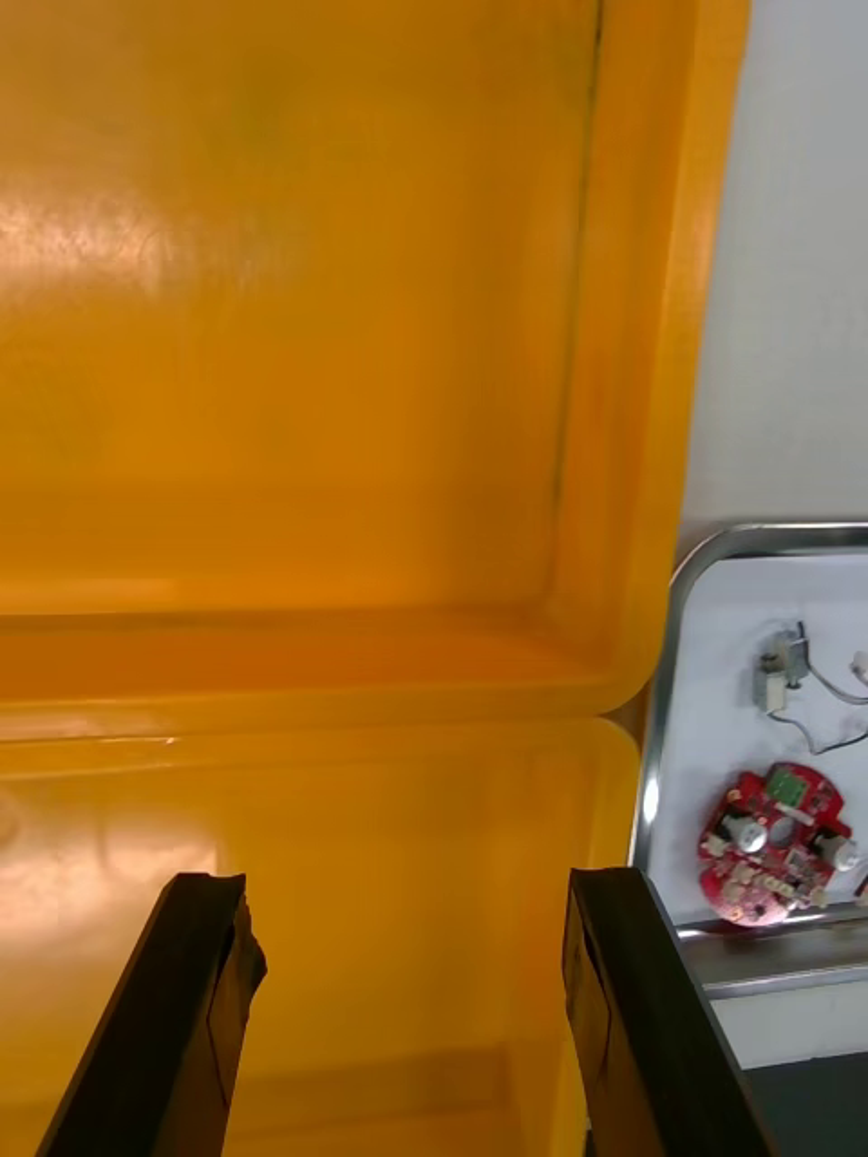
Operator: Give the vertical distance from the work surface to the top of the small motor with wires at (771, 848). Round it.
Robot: About 3 cm
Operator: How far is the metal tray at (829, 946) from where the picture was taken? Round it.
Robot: About 39 cm
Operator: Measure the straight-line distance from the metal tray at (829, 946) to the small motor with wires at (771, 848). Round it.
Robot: About 7 cm
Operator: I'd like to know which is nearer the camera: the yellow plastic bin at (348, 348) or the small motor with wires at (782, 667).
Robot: The yellow plastic bin
